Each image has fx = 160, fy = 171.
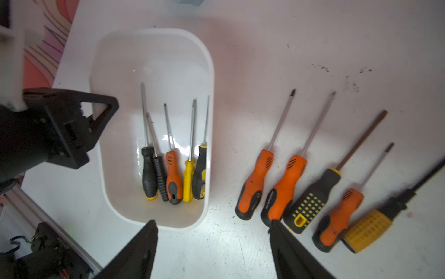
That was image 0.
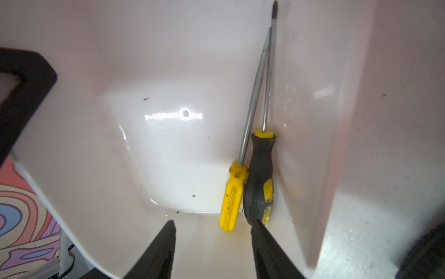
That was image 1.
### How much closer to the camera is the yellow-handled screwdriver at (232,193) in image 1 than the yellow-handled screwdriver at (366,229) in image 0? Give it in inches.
1.8 inches

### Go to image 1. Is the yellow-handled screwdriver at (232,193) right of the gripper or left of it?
right

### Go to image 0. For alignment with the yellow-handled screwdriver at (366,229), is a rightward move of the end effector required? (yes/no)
yes

